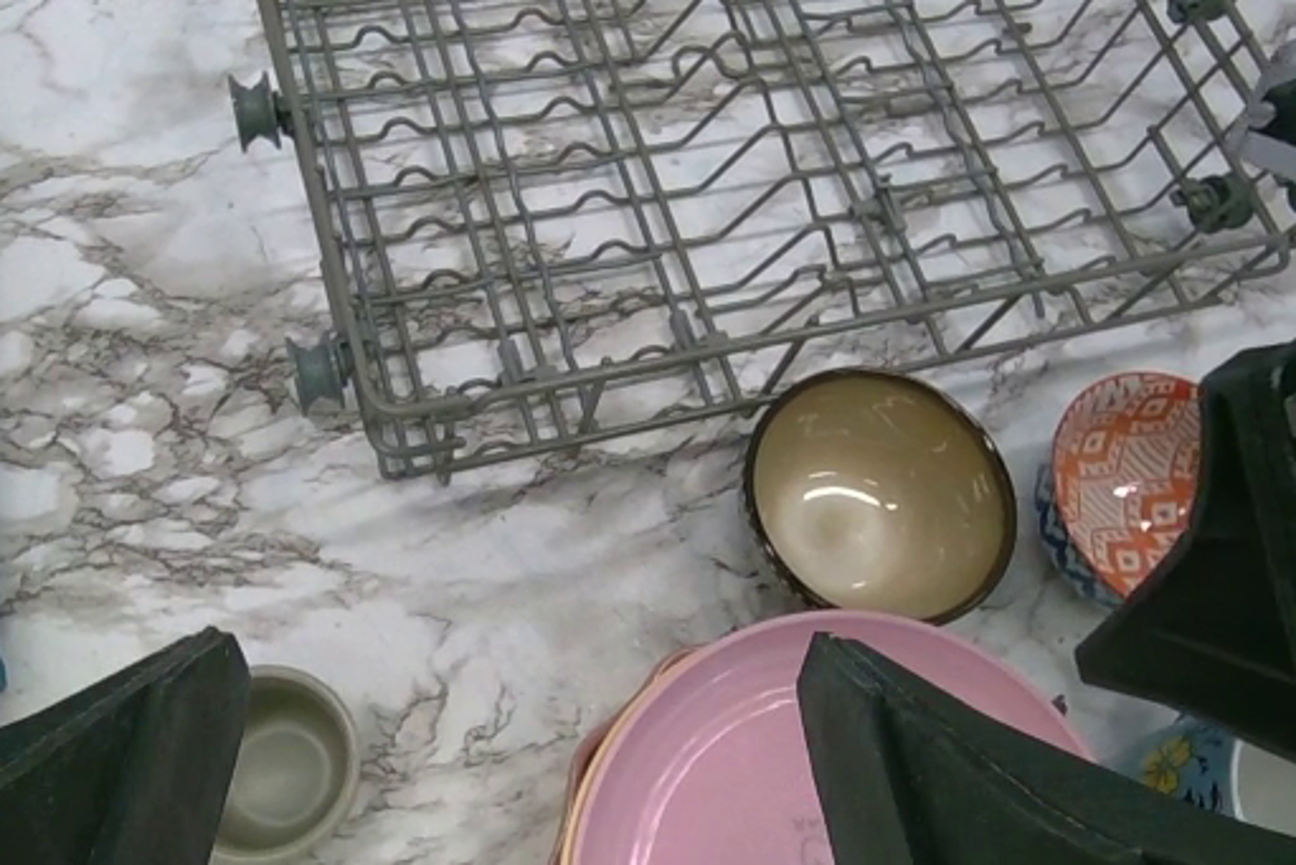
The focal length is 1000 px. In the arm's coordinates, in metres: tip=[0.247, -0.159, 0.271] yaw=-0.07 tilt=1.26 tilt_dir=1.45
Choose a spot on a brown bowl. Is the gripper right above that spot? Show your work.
Brown bowl: pixel (876, 485)
Where the gripper would land: (458, 828)
Error right in the image ≈ 0.178 m
Error up in the image ≈ 0.146 m
Image right, in the arm's axes = (cos(yaw), sin(yaw)) = (cos(-0.07), sin(-0.07)) = (0.998, -0.070)
Image up, in the arm's axes = (-sin(yaw), cos(yaw)) = (0.070, 0.998)
Move = error right × image right + error up × image up = 0.178 × (0.998, -0.070) + 0.146 × (0.070, 0.998) = (0.188, 0.133) m
New position = tip + move = (0.247, -0.159) + (0.188, 0.133) = (0.435, -0.026) m
Distance to move = √(0.188² + 0.133²) = 0.230 m
Lined up (within 0.02 m)? 0.230 ≥ 0.02, so no
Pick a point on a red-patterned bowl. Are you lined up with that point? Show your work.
Red-patterned bowl: pixel (1129, 435)
Where the gripper would land: (458, 828)
Error right in the image ≈ 0.303 m
Error up in the image ≈ 0.175 m
Image right, in the arm's axes = (cos(yaw), sin(yaw)) = (cos(-0.07), sin(-0.07)) = (0.998, -0.070)
Image up, in the arm's axes = (-sin(yaw), cos(yaw)) = (0.070, 0.998)
Move = error right × image right + error up × image up = 0.303 × (0.998, -0.070) + 0.175 × (0.070, 0.998) = (0.315, 0.153) m
New position = tip + move = (0.247, -0.159) + (0.315, 0.153) = (0.562, -0.006) m
Distance to move = √(0.315² + 0.153²) = 0.350 m
Lined up (within 0.02 m)? 0.350 ≥ 0.02, so no
